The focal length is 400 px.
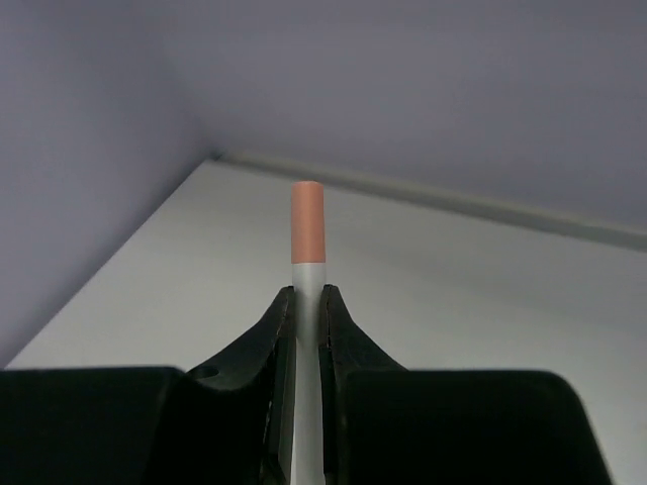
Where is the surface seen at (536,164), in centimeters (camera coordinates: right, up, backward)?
(24.2, 9.3, -45.5)

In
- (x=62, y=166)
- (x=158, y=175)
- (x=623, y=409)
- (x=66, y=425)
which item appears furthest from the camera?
(x=158, y=175)

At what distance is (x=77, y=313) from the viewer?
21.93 inches

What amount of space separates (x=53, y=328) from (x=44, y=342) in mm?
20

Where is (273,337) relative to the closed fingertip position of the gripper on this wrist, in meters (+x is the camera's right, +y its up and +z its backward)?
(-0.007, -0.003, 0.054)

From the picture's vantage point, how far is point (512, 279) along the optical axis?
1.395 ft

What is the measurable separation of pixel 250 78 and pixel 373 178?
23.4cm

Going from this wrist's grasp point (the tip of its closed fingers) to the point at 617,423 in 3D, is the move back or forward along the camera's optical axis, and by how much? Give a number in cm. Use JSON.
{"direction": "forward", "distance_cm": 17.2}

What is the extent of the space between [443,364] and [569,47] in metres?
0.31

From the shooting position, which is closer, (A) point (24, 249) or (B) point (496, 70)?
(B) point (496, 70)

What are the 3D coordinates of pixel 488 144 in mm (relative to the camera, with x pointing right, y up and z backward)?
(192, 118, -467)

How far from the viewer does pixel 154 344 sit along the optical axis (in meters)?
0.49

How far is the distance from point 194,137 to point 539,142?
570 mm

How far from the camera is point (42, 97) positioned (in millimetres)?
518

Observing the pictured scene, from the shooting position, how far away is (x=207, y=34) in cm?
56.4

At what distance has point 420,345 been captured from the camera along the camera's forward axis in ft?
1.33

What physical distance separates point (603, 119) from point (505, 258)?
0.16m

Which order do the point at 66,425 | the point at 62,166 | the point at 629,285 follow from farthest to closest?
the point at 62,166
the point at 629,285
the point at 66,425

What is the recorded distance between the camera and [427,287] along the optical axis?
44.5 centimetres

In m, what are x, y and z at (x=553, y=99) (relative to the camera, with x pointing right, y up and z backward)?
(0.226, 0.145, -0.392)

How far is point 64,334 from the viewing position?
0.54 meters

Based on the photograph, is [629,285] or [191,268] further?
[191,268]

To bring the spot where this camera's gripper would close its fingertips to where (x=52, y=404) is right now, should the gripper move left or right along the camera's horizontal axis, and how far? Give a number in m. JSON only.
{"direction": "left", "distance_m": 0.017}

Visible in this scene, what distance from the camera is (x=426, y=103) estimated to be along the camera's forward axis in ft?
1.54

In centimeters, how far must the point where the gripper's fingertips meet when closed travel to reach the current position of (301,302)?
1.3

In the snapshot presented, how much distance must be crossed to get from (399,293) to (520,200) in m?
0.20
